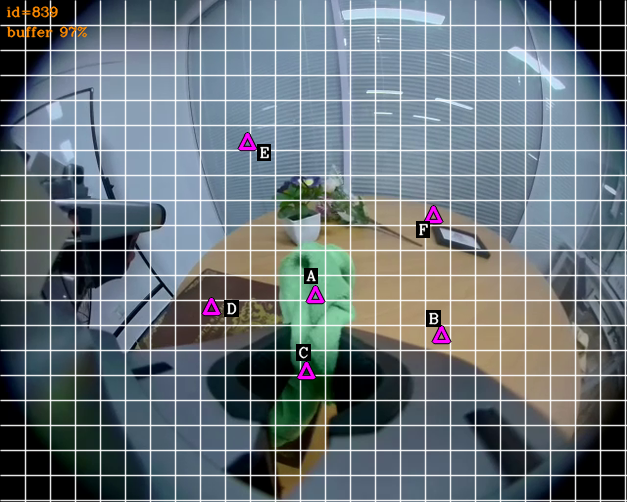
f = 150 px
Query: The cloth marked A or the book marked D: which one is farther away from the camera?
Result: book
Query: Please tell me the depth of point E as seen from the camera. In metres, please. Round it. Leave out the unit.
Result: 0.71
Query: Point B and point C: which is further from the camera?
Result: point B
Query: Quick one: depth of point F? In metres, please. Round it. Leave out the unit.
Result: 0.46
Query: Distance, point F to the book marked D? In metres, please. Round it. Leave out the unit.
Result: 0.68
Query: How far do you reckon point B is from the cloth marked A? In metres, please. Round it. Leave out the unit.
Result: 0.19
